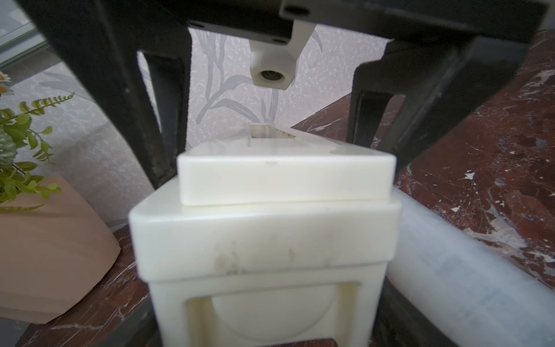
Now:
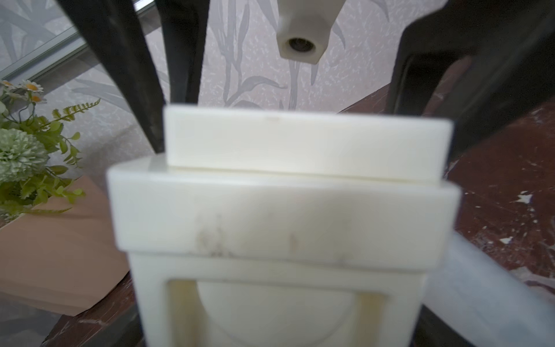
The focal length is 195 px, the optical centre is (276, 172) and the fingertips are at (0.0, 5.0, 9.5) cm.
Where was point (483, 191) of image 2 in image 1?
[439, 172]
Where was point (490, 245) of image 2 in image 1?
[443, 214]
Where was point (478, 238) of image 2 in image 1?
[435, 209]
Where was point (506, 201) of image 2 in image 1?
[456, 179]
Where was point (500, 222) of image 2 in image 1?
[452, 195]
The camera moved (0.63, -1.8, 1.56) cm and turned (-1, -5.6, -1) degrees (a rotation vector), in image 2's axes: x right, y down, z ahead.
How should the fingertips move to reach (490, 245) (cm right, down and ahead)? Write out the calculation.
Match in image 1: (443, 214)
Lens distortion: small
With the camera's turn undone = (443, 214) rotated by (1, 5.6, 1) degrees = (478, 218)
Disparity in y = 218 - 245 = -27 px
Pixels from centre = 218 - 172 = 46 px
Depth = (focal length × move down - pixels from centre × move ahead) / disparity = (195 × (-1.8) - 46 × 1.56) / (-27) = (-351 - 71.76) / (-27) = -422.76 / (-27) = 15.7 cm
Right of the camera ≈ 17.3 cm
Down from the camera ≈ 5.5 cm
From the fingertips = (right, down, depth) - fingertips = (17.3, 5.5, 15.7) - (0.0, 5.0, 9.5) = (17.3, 0.5, 6.2) cm
Between the fingers? no
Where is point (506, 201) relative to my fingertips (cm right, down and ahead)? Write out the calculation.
Match in image 1: (456, 179)
Lens distortion: small
With the camera's turn undone = (456, 179) rotated by (1, 5.6, 1) degrees = (495, 180)
Disparity in y = 180 - 201 = -21 px
Pixels from centre = 180 - 172 = 8 px
Depth = (focal length × move down - pixels from centre × move ahead) / disparity = (195 × (-1.8) - 8 × 1.56) / (-21) = (-351 - 12.48) / (-21) = -363.48 / (-21) = 17.3 cm
Right of the camera ≈ 20.5 cm
Down from the camera ≈ 2.4 cm
From the fingertips = (right, down, depth) - fingertips = (20.5, 2.4, 17.3) - (0.0, 5.0, 9.5) = (20.5, -2.6, 7.8) cm
Between the fingers? no
